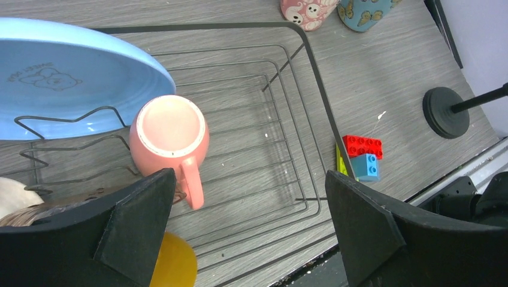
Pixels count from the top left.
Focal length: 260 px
Prompt: If the yellow plate @ (175, 272) were slid sideways to the nearer side edge of the photo, which edge would it reach, right or left?
Response: left

Prompt: If the plain salmon mug @ (170, 134) were pushed directly away from the centre of the photo, which way would it move in the image, right or left?
Response: left

Prompt: Looking at this photo's reflection in a mirror, which side of the picture is the yellow plate @ (175, 272) on, left or right?
Response: right

